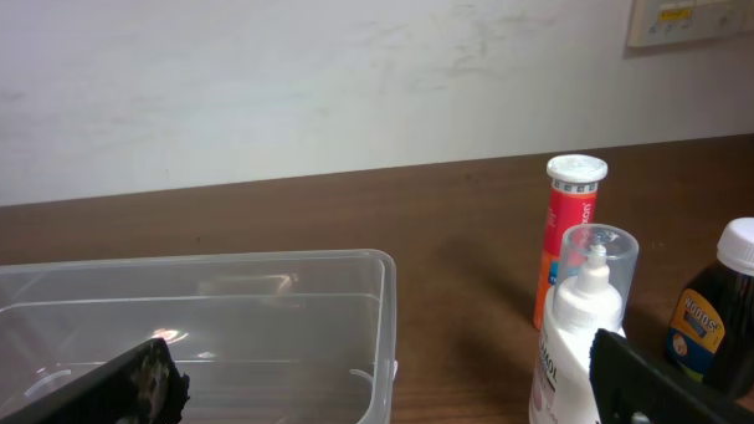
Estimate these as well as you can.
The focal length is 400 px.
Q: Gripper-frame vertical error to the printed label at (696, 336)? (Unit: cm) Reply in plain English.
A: The gripper's vertical error to the printed label at (696, 336), expressed in its own frame, is 10.0 cm down.
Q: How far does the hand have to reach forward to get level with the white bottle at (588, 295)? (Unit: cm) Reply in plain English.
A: Moving straight along its axis, the tool tip reaches the level of the white bottle at (588, 295) after 8.1 cm.
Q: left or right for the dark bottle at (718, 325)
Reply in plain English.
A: Horizontally, the dark bottle at (718, 325) is offset from the gripper to the right.
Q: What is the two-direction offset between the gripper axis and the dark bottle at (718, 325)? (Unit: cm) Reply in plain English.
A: Aligning the claw with the dark bottle at (718, 325) in the gripper's frame takes 20.3 cm to the right and 8.4 cm down.
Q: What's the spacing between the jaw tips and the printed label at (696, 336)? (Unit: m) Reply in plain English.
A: The printed label at (696, 336) lies roughly 0.257 m from the fingertips.
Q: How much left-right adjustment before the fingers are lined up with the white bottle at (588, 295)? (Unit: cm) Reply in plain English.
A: To line the gripper up with the white bottle at (588, 295), it needs to move 10.2 cm to the right.
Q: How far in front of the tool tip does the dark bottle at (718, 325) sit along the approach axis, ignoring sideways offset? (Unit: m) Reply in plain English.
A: The remaining forward travel before the fingers are even with the dark bottle at (718, 325) is 0.113 m.
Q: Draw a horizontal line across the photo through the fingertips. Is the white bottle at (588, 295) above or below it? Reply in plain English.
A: In the photo, the white bottle at (588, 295) is above the fingertips.
